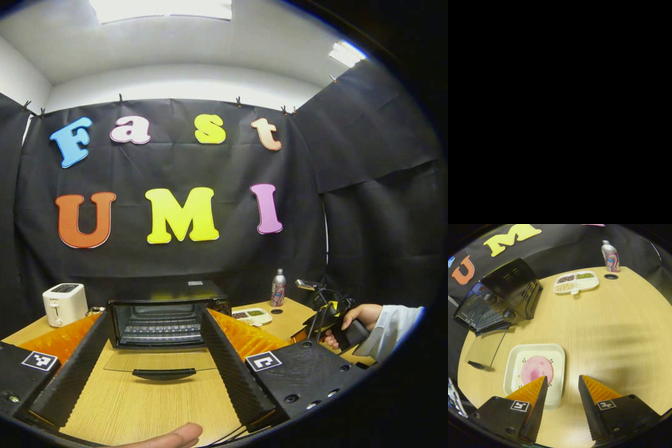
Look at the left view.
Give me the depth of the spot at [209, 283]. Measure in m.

Estimated at 0.588 metres.

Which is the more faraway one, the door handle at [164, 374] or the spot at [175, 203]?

The spot at [175, 203], it's more distant.

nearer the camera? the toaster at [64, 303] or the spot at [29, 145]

the toaster at [64, 303]

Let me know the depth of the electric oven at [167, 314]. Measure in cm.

56.7 centimetres from the camera.

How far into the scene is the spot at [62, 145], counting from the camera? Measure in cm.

Roughly 69.5 centimetres from the viewpoint.

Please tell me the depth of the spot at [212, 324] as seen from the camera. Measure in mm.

Maybe 122 millimetres.

